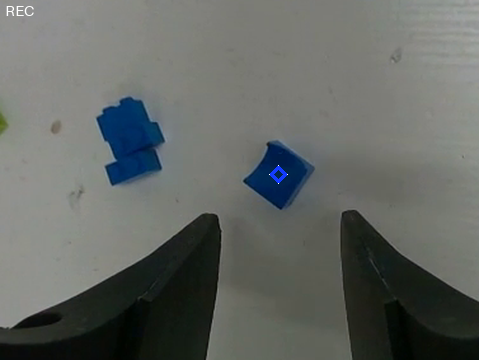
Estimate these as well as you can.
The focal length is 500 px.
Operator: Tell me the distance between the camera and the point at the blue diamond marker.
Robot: 6.4 inches.
